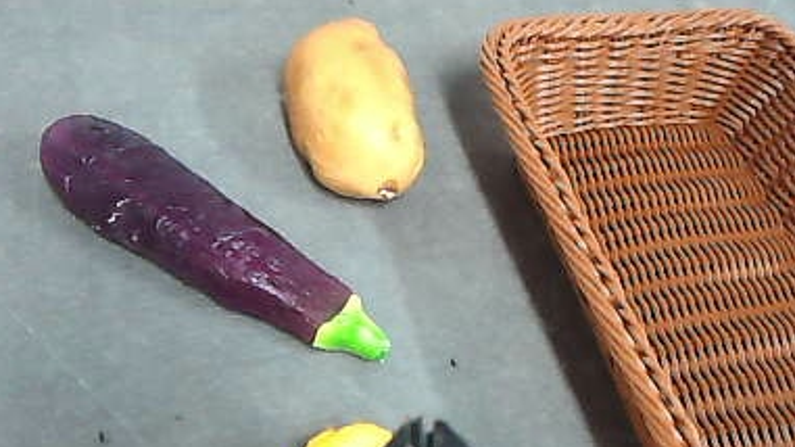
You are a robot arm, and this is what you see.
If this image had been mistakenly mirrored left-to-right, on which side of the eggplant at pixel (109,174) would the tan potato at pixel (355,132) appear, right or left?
Left.
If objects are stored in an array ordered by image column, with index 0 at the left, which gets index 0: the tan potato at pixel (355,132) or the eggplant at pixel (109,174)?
The eggplant.
